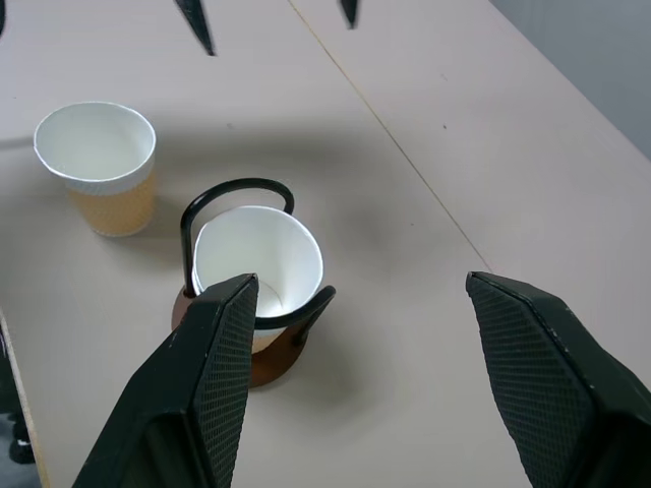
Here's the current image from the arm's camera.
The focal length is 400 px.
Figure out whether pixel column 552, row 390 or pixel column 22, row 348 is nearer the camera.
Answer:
pixel column 552, row 390
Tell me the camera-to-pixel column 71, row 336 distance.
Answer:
28.7 cm
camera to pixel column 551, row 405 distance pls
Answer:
6.8 cm
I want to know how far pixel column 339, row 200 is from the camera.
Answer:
41.2 cm
